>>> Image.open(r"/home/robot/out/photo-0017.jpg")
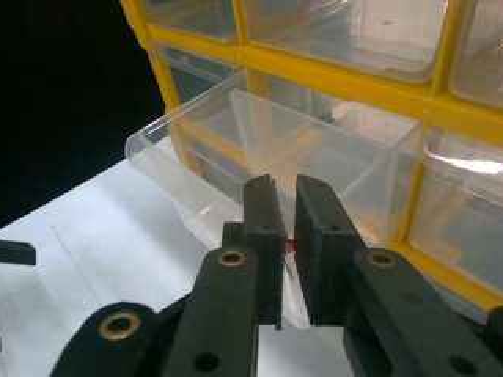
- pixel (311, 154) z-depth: 19.8 cm
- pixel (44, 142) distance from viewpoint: 108.9 cm
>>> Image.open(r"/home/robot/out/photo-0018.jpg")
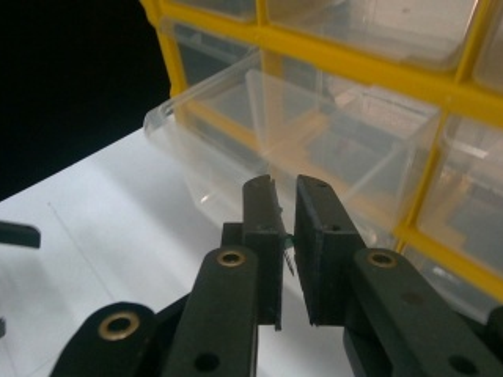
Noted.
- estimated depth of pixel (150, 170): 46.6 cm
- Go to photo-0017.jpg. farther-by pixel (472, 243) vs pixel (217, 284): 10.9 cm
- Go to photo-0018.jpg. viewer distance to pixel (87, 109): 114.0 cm
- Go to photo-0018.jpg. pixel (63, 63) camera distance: 103.7 cm
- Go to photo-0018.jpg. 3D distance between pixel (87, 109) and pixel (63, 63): 15.7 cm
